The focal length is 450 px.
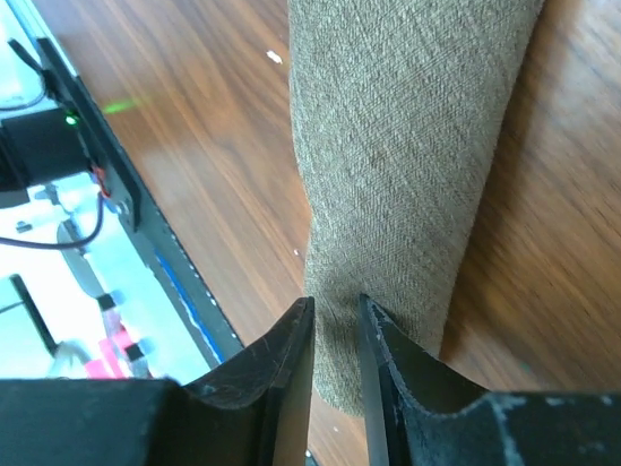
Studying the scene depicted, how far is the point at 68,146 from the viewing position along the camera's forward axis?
416 mm

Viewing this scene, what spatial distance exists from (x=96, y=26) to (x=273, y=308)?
236 millimetres

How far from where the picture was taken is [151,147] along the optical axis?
0.334 m

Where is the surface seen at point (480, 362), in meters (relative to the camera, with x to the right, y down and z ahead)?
(0.056, 0.043, 0.142)

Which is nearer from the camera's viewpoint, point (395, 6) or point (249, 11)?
point (395, 6)

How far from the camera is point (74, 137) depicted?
41.9 centimetres

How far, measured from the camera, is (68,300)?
6.885ft

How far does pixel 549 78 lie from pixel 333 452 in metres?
0.262

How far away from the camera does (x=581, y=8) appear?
84 millimetres

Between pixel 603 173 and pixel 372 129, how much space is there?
0.054 meters

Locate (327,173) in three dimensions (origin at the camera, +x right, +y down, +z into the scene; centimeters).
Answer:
(0.5, -1.7, 12.9)

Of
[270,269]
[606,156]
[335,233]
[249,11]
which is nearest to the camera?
[606,156]

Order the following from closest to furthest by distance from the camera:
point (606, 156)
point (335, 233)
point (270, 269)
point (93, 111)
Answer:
point (606, 156) < point (335, 233) < point (270, 269) < point (93, 111)

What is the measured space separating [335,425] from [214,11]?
22.7cm

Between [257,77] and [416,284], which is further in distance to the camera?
[257,77]

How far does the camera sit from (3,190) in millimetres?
384

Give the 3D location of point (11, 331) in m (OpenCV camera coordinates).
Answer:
(-1.447, 0.483, 2.215)

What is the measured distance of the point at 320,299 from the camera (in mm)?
147

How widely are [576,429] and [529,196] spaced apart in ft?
0.287

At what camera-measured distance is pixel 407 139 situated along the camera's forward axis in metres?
0.110

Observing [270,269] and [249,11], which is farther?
[270,269]

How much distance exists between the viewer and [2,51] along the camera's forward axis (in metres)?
0.649

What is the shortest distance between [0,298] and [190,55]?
2550 millimetres
